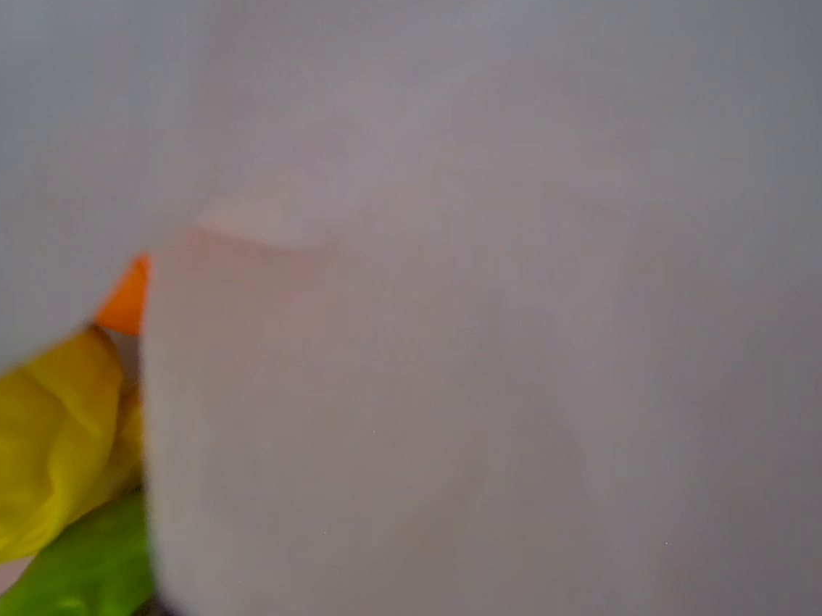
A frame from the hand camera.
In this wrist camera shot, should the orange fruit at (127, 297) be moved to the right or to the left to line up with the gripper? right
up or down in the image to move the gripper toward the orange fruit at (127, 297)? up
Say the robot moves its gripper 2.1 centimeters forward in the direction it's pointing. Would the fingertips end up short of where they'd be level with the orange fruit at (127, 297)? Yes
